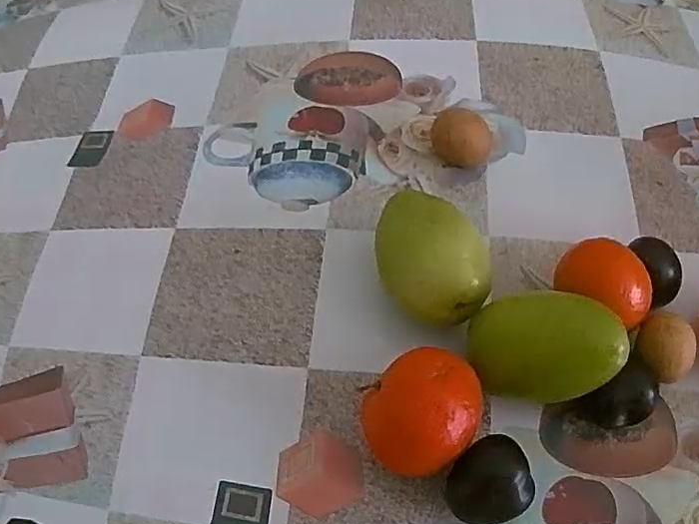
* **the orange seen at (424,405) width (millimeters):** 39
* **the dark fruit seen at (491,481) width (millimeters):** 27
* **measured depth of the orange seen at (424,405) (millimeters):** 173
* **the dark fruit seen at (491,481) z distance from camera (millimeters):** 171
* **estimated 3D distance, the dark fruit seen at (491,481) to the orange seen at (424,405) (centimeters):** 3.1
